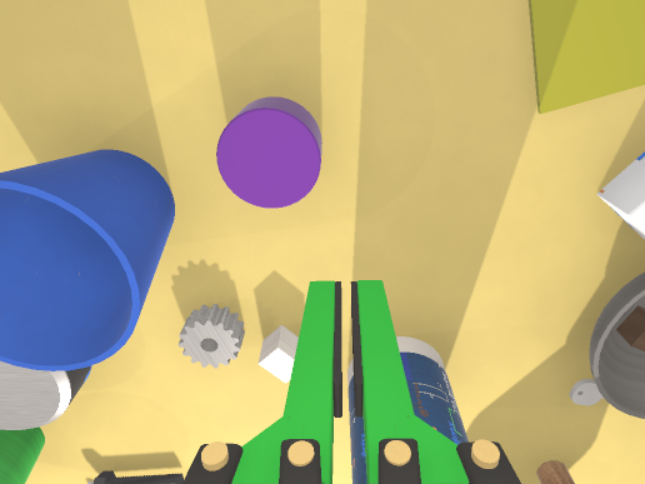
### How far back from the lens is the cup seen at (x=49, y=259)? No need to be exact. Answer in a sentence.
By my estimate, the cup seen at (x=49, y=259) is 229 mm from the camera.

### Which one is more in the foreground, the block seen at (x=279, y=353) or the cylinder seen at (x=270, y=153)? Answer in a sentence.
Of the two, the block seen at (x=279, y=353) and the cylinder seen at (x=270, y=153), the one nearest the camera is the cylinder.

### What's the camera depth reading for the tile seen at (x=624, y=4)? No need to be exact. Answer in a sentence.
The tile seen at (x=624, y=4) sits 191 mm from the camera.

